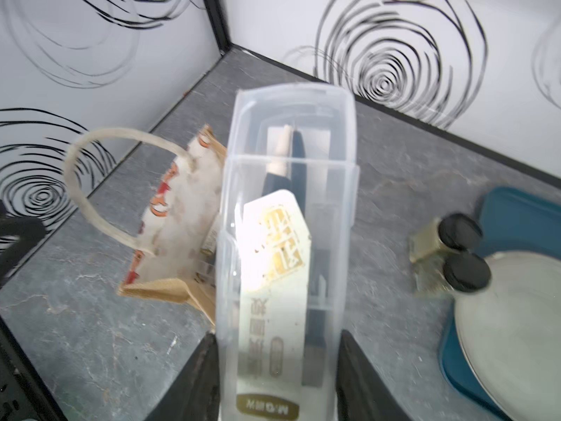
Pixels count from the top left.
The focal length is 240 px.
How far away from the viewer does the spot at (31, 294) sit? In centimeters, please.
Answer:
approximately 40.8 cm
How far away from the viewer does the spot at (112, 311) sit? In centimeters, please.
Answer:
approximately 38.5 cm
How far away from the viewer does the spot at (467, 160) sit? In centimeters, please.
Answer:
approximately 42.7 cm
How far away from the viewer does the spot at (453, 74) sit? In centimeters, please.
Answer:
approximately 40.8 cm
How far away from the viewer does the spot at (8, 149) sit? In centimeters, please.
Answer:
approximately 39.4 cm
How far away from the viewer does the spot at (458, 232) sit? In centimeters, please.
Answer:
approximately 28.0 cm
